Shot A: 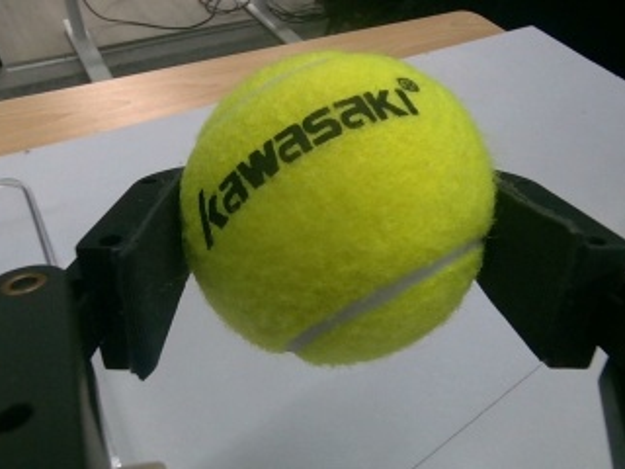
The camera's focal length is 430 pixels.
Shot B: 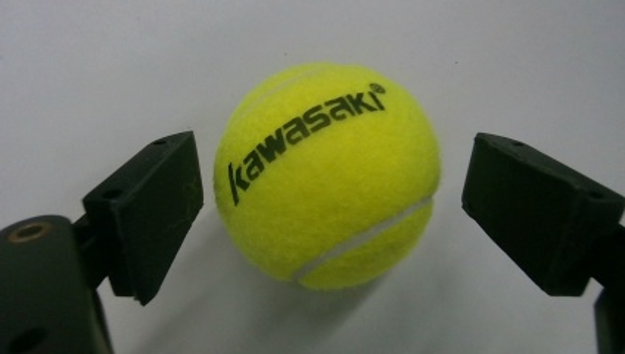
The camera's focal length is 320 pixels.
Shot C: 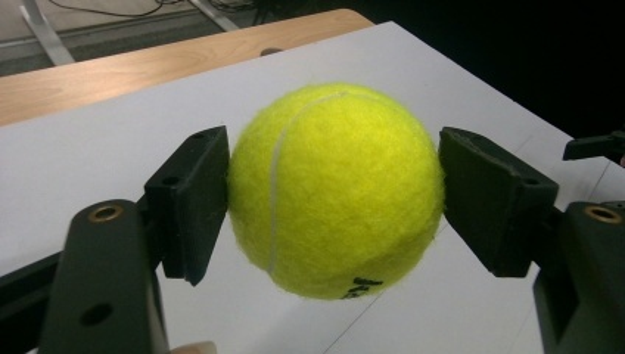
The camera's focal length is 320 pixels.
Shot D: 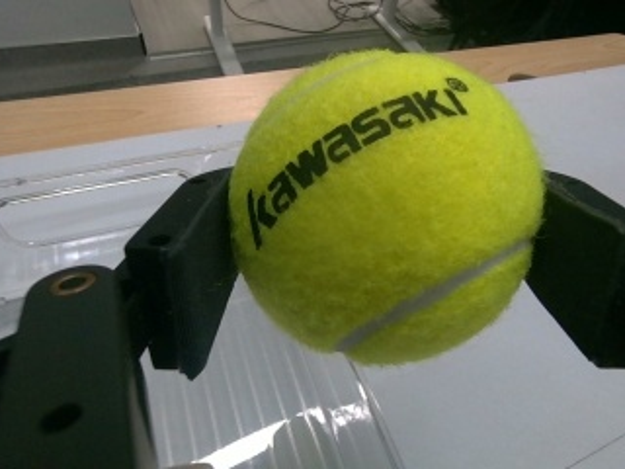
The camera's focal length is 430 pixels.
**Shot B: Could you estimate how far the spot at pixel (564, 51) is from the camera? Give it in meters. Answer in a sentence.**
It's 0.169 m away.

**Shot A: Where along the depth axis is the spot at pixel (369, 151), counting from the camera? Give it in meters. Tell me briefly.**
Maybe 0.061 m.

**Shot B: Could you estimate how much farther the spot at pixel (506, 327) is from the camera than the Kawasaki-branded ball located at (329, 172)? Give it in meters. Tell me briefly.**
Just about 0.051 m.

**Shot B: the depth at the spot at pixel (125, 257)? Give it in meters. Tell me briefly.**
Looks like 0.065 m.

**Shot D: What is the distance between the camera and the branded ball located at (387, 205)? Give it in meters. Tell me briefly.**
Estimated at 0.060 m.

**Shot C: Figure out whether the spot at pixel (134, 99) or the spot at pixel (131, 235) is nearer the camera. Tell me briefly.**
Should be the spot at pixel (131, 235).

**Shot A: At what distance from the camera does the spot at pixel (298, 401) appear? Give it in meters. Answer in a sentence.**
The spot at pixel (298, 401) sits about 0.211 m away.

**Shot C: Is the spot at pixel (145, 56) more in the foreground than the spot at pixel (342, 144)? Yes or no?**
no

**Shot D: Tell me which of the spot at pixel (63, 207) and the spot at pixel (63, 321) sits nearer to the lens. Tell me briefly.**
The spot at pixel (63, 321), I think.

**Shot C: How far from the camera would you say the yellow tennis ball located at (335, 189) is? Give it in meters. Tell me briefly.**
Maybe 0.081 m.

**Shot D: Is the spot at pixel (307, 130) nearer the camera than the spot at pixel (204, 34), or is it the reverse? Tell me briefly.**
the spot at pixel (307, 130)

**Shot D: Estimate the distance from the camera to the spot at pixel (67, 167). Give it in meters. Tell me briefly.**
Depth: 0.303 m.

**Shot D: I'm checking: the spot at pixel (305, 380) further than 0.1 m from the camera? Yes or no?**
yes

